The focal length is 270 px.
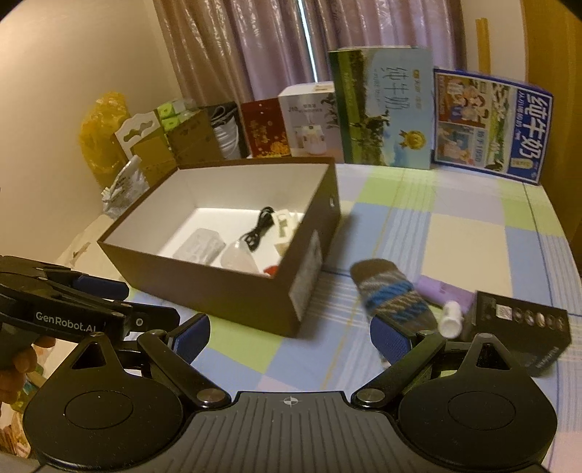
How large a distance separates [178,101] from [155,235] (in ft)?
3.767

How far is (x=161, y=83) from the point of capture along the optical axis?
1556 millimetres

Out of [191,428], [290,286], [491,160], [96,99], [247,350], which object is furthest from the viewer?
[96,99]

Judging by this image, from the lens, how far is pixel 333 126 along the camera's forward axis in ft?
1.828

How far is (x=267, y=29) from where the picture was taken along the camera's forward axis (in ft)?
3.803

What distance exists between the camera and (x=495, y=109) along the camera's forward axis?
38.4 centimetres

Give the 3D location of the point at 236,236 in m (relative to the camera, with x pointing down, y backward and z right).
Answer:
(-0.028, -0.497, -0.099)

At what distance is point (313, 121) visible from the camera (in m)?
0.568

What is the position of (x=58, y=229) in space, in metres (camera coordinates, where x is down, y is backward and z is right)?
(-0.134, -1.174, -1.387)

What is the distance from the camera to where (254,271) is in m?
0.383

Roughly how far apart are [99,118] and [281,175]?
4.590 ft

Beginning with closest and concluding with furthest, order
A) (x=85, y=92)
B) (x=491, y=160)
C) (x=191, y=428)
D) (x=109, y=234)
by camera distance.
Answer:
(x=191, y=428)
(x=109, y=234)
(x=491, y=160)
(x=85, y=92)

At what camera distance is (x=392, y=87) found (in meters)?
0.439

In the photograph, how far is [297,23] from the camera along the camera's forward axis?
106.3 centimetres

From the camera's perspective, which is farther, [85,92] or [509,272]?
[85,92]

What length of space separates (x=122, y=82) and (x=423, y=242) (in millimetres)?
1937

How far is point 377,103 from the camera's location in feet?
1.570

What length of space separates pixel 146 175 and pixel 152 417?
4.567 ft

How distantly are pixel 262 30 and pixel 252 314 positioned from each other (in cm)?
159.1

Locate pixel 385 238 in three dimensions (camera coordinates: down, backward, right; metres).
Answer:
(-0.022, -0.421, 0.152)

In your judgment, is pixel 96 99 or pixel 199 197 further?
pixel 96 99

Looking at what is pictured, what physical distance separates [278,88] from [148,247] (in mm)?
1392

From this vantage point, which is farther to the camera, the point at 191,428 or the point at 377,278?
the point at 377,278
